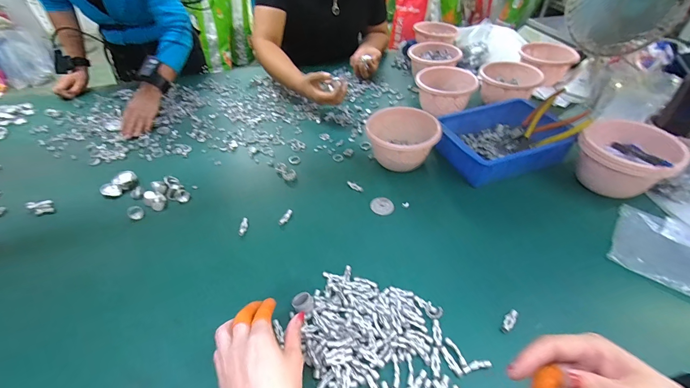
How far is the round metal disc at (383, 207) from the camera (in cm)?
58.4
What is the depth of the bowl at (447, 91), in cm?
81.2
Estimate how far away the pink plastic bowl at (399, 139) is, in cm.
64.8
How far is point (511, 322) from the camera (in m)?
0.412
